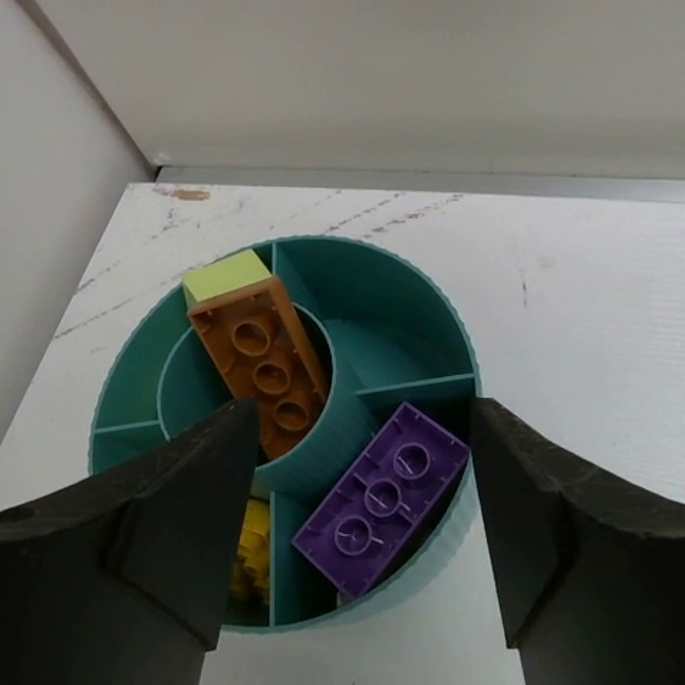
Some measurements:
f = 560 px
> If you scanned the image starting at its right edge, which would you reach last, the red-orange lego at 249,326 or the smooth purple brick at 385,494?
the red-orange lego
> Should a gripper that must stay clear of the red-orange lego at 249,326 avoid moving left from the smooth purple brick at 385,494, as seen by the camera?
yes
